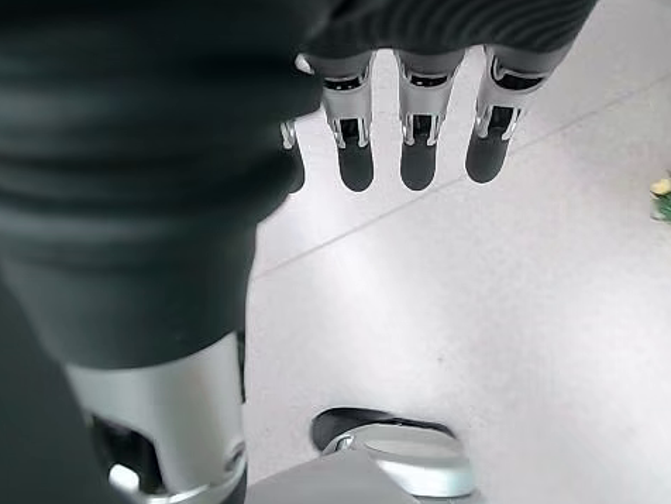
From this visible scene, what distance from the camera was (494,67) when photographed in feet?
0.44

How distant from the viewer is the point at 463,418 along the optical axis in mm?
543

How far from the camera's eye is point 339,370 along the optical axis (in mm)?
586

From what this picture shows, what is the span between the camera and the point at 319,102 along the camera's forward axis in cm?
7.1

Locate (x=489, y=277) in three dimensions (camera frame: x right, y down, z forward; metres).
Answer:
(0.209, 0.034, 0.590)

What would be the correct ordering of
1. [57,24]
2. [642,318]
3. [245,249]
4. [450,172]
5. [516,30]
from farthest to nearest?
[450,172] → [642,318] → [516,30] → [245,249] → [57,24]

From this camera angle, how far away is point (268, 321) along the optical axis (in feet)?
2.04

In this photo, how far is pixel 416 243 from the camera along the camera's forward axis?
621 millimetres

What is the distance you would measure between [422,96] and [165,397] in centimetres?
13.0

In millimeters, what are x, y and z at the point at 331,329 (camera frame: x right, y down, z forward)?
(-5, 107, 604)

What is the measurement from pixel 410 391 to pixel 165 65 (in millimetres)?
565

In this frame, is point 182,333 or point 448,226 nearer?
point 182,333

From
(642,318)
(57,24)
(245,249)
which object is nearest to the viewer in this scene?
(57,24)

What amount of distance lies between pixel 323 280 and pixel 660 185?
46.8 centimetres

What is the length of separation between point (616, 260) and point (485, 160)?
1.652ft

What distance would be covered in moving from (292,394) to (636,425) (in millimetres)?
431

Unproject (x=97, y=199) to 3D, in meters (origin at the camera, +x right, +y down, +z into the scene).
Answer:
(-0.026, -0.006, 0.051)

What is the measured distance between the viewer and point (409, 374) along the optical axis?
22.42 inches

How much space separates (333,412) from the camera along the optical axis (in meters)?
0.56

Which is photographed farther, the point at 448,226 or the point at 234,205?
the point at 448,226

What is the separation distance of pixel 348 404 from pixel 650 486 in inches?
14.62

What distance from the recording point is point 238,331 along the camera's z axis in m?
0.07

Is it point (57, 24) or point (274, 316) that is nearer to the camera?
point (57, 24)
